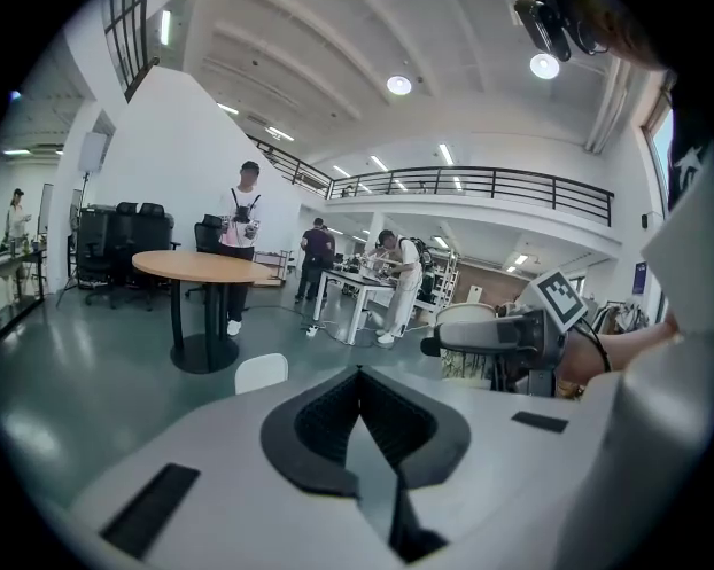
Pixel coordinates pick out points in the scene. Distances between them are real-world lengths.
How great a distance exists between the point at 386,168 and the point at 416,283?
261.18 inches

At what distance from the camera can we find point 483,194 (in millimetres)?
2942

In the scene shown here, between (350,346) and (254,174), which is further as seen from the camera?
(350,346)

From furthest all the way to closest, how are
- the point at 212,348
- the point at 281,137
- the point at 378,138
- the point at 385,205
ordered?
1. the point at 281,137
2. the point at 378,138
3. the point at 385,205
4. the point at 212,348

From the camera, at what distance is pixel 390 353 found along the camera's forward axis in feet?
6.259

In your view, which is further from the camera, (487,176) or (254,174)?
(487,176)

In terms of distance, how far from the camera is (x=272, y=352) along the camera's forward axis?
54.28 inches

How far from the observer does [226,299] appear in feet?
4.042

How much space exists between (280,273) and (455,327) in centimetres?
373.5

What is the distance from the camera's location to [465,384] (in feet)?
0.467

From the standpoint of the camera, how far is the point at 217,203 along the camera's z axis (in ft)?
7.492

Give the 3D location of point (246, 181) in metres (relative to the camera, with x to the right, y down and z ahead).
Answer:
(-1.037, -0.974, 1.320)

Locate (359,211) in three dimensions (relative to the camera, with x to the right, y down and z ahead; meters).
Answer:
(0.079, -1.978, 4.447)

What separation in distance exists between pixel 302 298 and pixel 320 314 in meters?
0.655

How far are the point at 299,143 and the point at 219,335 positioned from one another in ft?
28.204

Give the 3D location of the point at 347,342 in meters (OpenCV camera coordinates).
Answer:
(-0.111, 0.659, 1.925)

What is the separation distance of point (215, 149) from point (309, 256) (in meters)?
2.510

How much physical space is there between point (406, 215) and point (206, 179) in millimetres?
4021

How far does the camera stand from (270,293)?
2854mm

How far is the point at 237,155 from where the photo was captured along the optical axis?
2.229 meters

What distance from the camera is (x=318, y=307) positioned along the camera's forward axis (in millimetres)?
2260

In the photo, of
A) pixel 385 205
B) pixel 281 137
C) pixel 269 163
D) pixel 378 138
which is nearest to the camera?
pixel 269 163
